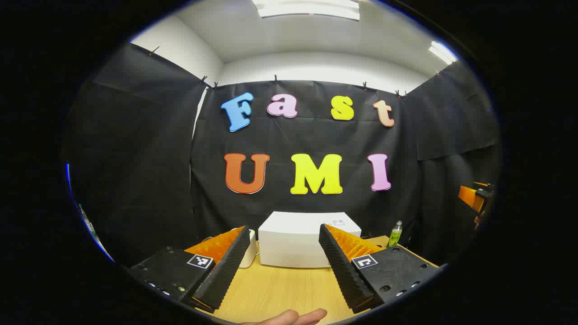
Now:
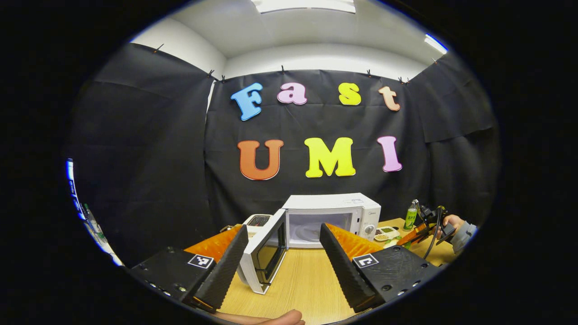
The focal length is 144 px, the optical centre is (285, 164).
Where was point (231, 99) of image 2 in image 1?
[221, 108]
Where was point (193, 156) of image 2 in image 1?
[180, 165]
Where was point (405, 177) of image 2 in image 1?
[393, 196]
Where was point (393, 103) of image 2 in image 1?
[388, 118]
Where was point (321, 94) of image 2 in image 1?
[313, 107]
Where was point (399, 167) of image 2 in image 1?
[388, 186]
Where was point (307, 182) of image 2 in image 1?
[291, 198]
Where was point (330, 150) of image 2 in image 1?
[317, 166]
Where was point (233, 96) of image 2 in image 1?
[223, 105]
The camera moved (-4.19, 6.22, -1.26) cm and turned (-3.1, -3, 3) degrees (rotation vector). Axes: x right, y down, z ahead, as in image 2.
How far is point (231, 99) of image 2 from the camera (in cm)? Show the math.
Match in image 1: (221, 108)
Lens distortion: too large to triangulate
Depth by eye ≈ 96.1 cm
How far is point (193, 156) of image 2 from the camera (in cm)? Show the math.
Match in image 1: (180, 165)
Lens distortion: too large to triangulate
Depth by eye ≈ 80.7 cm
